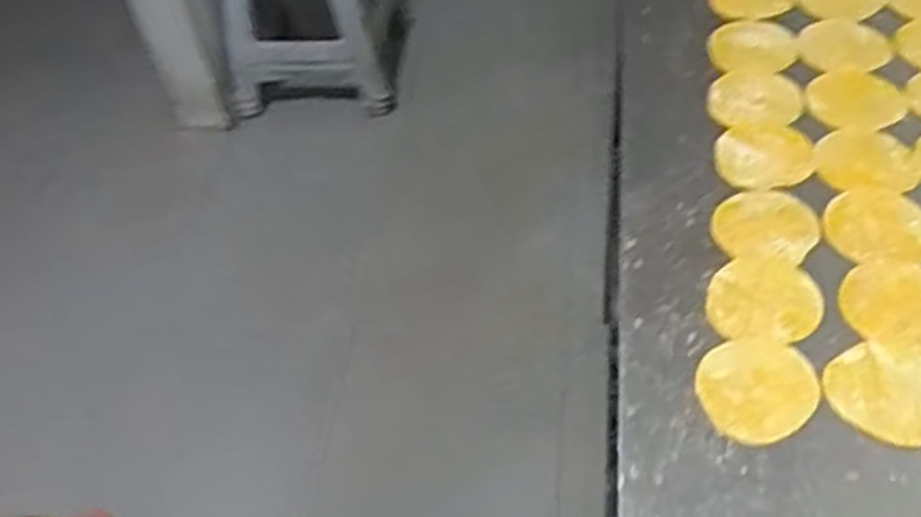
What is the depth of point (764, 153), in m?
0.789
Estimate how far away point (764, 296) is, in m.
0.691
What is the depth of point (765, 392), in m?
0.640
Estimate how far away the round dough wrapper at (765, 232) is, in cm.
74.1
